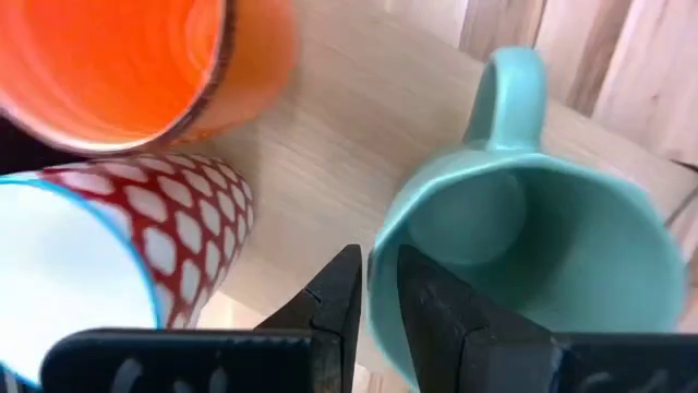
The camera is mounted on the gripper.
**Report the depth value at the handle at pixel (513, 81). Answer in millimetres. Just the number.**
103

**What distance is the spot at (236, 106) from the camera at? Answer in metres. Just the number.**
0.130

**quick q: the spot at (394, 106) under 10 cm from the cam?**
No.

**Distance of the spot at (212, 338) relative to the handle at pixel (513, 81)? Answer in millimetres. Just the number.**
104

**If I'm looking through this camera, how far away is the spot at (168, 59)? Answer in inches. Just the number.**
6.8

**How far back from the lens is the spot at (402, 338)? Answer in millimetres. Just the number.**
117

